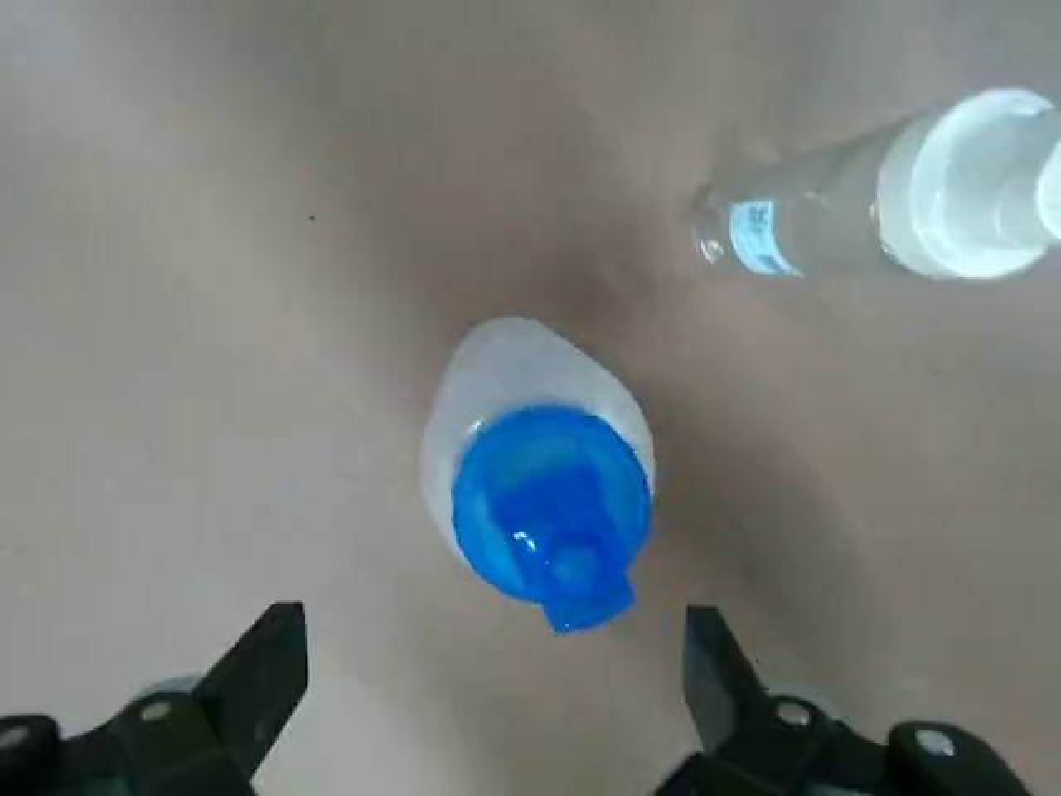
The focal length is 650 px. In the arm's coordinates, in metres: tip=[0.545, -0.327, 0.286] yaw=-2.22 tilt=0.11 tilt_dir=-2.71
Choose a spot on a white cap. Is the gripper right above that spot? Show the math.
White cap: at (970, 174)
Going straight down, the gripper lands at: (495, 555)
Offset right in the image ≈ 0.150 m
Offset up in the image ≈ 0.112 m
Image right, in the arm's axes = (cos(yaw), sin(yaw)) = (cos(-2.22), sin(-2.22)) = (-0.605, -0.797)
Image up, in the arm's axes = (-sin(yaw), cos(yaw)) = (0.797, -0.605)
Move = offset right × image right + offset up × image up = 0.150 × (-0.605, -0.797) + 0.112 × (0.797, -0.605) = (-0.001, -0.187) m
New position = tip + move = (0.545, -0.327) + (-0.001, -0.187) = (0.544, -0.514) m
Length of the move = √((-0.001)² + (-0.187)²) = 0.187 m
Lined up (within 0.02 m)? 0.187 ≥ 0.02, so no
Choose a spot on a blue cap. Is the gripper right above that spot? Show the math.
Blue cap: at (551, 488)
Going straight down, the gripper lands at: (495, 555)
Offset right in the image ≈ 0.017 m
Offset up in the image ≈ 0.020 m
Image right, in the arm's axes = (cos(yaw), sin(yaw)) = (cos(-2.22), sin(-2.22)) = (-0.605, -0.797)
Image up, in the arm's axes = (-sin(yaw), cos(yaw)) = (0.797, -0.605)
Move = offset right × image right + offset up × image up = 0.017 × (-0.605, -0.797) + 0.020 × (0.797, -0.605) = (0.006, -0.026) m
New position = tip + move = (0.545, -0.327) + (0.006, -0.026) = (0.551, -0.353) m
Length of the move = √(0.006² + (-0.026)²) = 0.027 m
Lined up (within 0.02 m)? 0.027 ≥ 0.02, so no
